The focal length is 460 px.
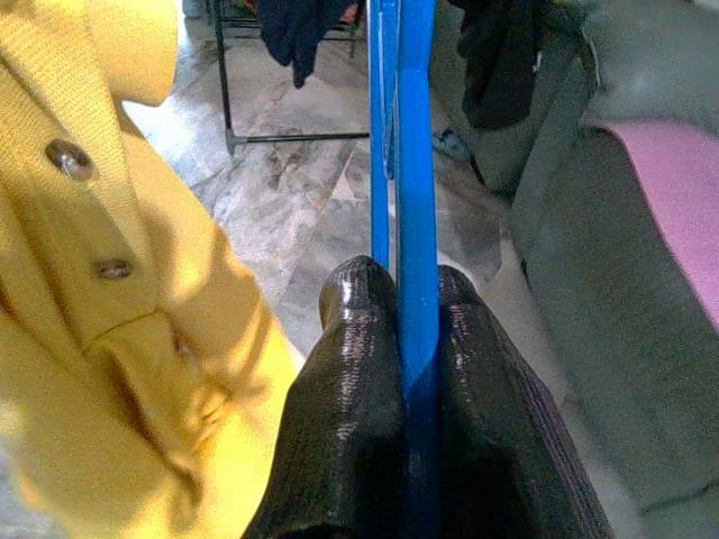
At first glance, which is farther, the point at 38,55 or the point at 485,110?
the point at 485,110

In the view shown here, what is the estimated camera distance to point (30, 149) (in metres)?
0.118

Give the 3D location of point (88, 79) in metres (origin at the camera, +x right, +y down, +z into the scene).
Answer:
(-0.069, -0.048, 0.114)

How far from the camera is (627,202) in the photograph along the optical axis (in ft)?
2.271

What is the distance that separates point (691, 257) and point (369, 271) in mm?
685

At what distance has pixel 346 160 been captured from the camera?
49.65 inches

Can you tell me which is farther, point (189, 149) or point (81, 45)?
point (189, 149)

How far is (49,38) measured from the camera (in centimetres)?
10.6

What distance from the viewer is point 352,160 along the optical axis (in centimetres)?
126.5

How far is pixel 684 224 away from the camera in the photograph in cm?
63.6

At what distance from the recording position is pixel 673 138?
2.474 ft

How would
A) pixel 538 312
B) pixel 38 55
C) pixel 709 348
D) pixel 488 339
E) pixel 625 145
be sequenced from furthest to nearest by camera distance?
pixel 538 312 > pixel 625 145 > pixel 709 348 > pixel 38 55 > pixel 488 339

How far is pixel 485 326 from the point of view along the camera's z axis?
70mm

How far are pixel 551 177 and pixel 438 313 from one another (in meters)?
0.932

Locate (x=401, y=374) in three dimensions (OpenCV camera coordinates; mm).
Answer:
(6, 16, 66)

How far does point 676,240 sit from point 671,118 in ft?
0.984
